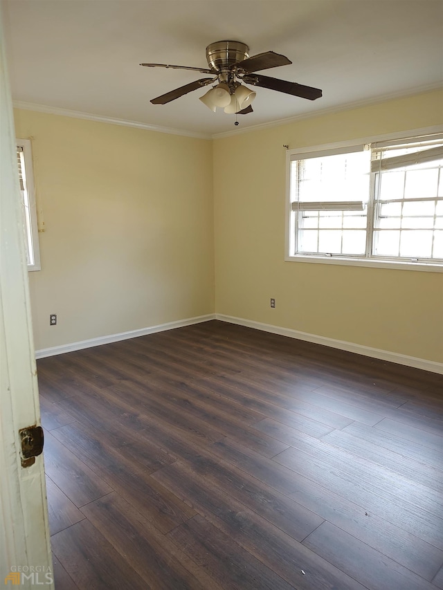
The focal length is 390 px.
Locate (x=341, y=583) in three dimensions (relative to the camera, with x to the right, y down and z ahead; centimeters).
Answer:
(48, 117, 159)

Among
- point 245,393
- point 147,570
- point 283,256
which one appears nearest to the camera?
point 147,570

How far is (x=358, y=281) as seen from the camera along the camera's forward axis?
165 inches

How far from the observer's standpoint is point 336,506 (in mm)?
2025

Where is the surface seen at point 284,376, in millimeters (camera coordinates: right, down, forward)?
(590, 769, 3709)

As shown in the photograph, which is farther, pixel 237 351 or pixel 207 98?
pixel 237 351

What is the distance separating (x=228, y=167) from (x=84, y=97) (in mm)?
2193

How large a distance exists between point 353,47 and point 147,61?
1.42 meters

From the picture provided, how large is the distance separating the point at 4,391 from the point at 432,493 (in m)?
2.25

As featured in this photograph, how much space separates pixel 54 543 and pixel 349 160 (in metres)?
4.11

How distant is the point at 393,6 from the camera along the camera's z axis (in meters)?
2.14

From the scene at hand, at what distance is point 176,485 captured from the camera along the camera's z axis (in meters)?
2.19

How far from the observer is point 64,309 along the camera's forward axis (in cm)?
436

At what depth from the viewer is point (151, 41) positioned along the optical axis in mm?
2510

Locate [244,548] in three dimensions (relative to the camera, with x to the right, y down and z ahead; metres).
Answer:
(0.10, 1.14, 1.76)

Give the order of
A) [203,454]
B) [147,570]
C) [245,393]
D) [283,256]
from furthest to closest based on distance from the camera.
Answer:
[283,256], [245,393], [203,454], [147,570]

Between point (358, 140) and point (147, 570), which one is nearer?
point (147, 570)

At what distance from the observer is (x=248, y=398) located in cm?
326

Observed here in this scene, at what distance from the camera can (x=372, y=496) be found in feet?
6.88

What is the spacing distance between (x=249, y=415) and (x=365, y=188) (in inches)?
104

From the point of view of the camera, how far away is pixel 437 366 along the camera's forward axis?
371cm

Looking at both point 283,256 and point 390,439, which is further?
point 283,256

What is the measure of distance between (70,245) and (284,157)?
2669 millimetres
